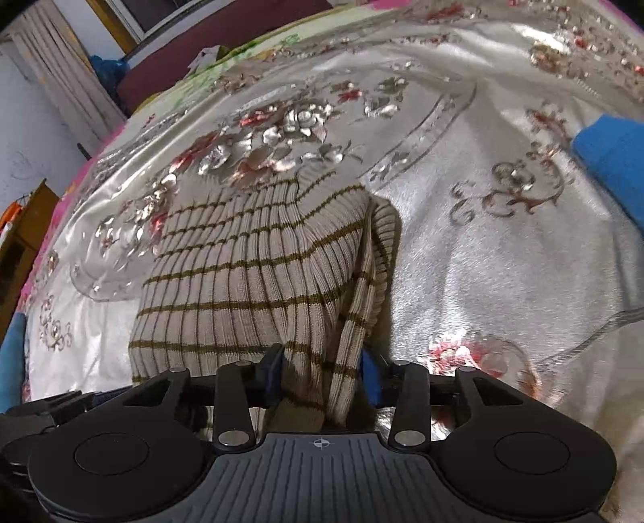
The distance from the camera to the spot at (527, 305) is 5.6 inches.
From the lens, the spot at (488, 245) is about 6.7 inches away.
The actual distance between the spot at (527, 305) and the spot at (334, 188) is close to 5.7 inches.
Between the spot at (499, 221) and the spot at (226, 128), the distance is 17.0 inches.
